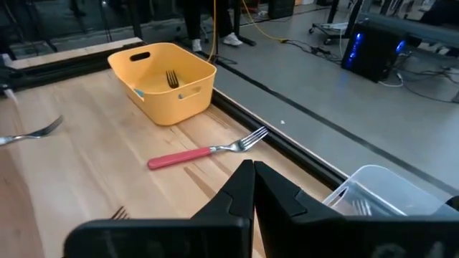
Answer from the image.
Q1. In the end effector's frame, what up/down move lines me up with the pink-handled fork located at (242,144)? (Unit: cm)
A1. down: 10.1 cm

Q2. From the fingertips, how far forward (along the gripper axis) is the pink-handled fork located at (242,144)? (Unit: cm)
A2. 25.0 cm

